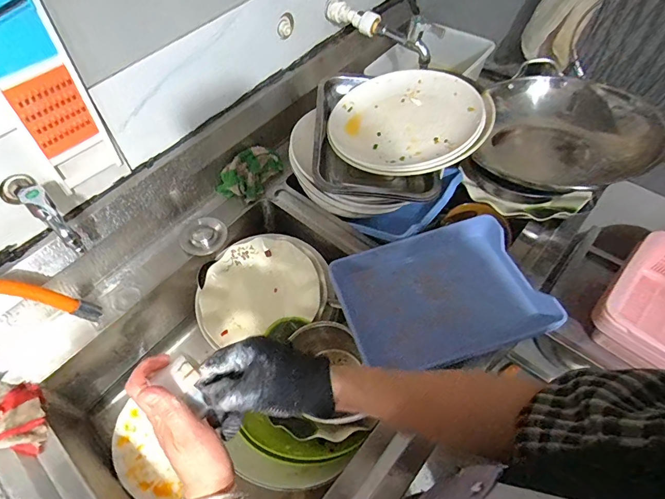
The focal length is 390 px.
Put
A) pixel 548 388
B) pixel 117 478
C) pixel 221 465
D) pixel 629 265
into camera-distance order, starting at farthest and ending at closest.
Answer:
pixel 629 265 → pixel 117 478 → pixel 548 388 → pixel 221 465

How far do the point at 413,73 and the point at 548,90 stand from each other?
0.284 m

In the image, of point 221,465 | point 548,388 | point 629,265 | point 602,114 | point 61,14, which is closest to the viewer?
point 221,465

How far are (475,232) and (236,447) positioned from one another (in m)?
0.508

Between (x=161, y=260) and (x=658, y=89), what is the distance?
135.1cm

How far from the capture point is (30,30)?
425mm

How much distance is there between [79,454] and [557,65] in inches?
46.12

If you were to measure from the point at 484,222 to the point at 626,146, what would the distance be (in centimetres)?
28.3

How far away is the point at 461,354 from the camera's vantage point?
562 mm

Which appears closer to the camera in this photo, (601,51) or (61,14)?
(61,14)

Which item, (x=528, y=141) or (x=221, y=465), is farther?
(x=528, y=141)

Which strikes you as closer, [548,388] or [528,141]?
[548,388]

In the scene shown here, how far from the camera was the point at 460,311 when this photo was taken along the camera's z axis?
62.1 centimetres

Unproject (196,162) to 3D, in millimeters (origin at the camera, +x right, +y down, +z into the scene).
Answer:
(-250, -160, 704)

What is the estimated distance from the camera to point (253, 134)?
784 millimetres

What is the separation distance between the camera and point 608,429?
28.3cm

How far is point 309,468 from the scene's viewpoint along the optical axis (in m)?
0.570

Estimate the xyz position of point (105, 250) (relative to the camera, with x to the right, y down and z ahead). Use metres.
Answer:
(-0.389, 0.002, 0.640)

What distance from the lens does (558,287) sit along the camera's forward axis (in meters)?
1.248

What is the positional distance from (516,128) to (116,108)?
76.2 centimetres

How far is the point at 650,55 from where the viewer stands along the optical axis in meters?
0.951

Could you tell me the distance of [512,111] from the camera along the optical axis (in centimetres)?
81.1

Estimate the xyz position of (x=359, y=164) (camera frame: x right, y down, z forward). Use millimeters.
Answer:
(43, -144, 672)
